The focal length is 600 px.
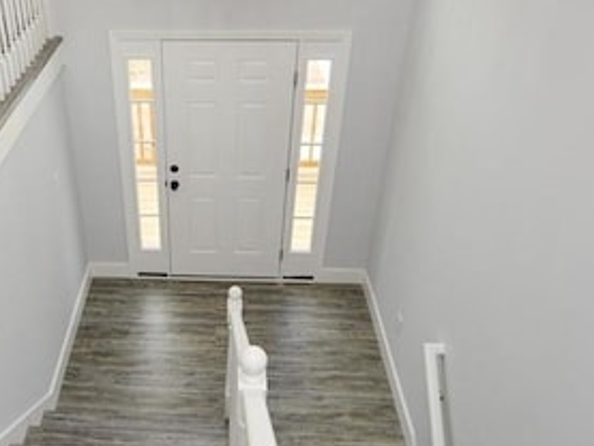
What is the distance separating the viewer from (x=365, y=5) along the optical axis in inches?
155

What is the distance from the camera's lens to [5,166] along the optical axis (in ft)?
9.14

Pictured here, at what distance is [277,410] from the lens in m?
3.94

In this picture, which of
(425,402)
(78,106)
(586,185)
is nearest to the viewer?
(586,185)

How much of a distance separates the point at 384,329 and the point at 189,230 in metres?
1.66

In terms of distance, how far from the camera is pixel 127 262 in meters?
4.89

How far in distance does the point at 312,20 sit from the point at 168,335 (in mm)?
2514

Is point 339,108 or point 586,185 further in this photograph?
point 339,108

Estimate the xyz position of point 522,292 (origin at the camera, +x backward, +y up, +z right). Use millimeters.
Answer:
(-2322, -239, 764)

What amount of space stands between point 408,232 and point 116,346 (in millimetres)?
2250

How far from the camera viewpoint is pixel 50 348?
3.79 metres

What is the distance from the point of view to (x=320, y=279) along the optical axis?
202 inches

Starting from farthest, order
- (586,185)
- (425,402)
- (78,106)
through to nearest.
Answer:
(78,106) → (425,402) → (586,185)

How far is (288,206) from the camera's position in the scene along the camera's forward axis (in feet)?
15.6

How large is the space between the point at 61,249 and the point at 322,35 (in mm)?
2328

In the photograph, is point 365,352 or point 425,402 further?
point 365,352

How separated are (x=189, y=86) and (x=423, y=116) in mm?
1576

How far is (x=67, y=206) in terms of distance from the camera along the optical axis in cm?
411

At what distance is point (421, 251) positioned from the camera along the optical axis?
364cm

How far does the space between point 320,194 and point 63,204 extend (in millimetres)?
1948

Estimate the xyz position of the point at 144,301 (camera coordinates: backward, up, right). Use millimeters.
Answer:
(-4784, -642, -1268)

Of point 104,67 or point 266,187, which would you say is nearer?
point 104,67

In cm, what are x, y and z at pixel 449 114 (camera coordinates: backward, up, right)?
(-325, 56, 75)
